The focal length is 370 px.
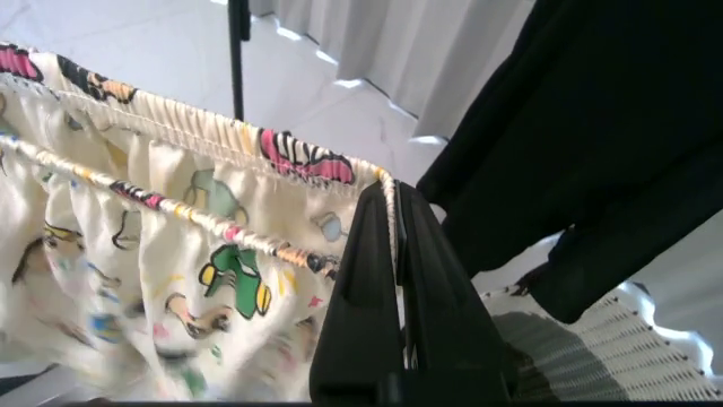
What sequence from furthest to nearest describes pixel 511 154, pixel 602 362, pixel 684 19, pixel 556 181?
1. pixel 602 362
2. pixel 511 154
3. pixel 556 181
4. pixel 684 19

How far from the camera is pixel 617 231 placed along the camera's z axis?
0.296m

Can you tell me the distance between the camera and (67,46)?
1282 mm

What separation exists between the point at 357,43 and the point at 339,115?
0.932 ft

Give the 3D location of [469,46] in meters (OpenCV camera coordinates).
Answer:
(0.339, -0.479, 1.115)

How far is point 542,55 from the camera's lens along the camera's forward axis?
1.539ft

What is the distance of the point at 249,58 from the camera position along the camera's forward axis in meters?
1.465

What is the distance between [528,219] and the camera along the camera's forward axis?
1.430 feet

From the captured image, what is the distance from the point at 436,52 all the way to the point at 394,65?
20.8 cm

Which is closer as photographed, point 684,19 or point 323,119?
point 684,19

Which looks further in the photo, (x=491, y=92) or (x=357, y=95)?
(x=357, y=95)

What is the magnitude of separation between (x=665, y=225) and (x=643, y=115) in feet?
0.322

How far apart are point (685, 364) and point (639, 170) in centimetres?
52.9

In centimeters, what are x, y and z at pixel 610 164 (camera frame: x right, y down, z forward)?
(22.8, -3.6, 32.9)

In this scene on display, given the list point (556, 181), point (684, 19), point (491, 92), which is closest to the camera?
point (684, 19)

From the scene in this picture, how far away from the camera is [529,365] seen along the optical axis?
0.846m

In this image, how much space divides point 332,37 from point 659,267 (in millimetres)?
1405

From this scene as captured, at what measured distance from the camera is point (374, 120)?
1423 millimetres

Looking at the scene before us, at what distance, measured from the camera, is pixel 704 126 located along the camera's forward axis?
0.270 meters

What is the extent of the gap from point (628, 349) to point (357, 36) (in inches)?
48.97

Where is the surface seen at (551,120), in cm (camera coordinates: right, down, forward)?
(22.0, -9.5, 41.4)

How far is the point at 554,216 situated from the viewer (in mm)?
393
